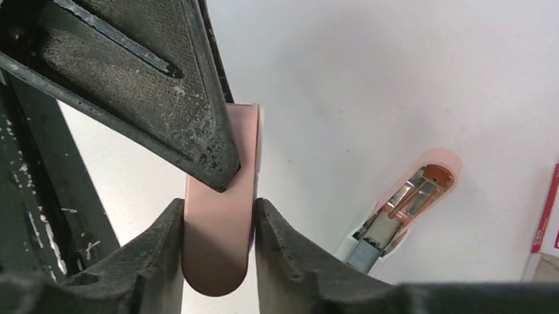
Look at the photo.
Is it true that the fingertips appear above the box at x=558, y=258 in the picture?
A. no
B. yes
B
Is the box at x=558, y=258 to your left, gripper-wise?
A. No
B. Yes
A
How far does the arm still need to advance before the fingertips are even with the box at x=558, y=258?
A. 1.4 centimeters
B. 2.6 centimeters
A
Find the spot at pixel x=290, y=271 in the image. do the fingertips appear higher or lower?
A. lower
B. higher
B
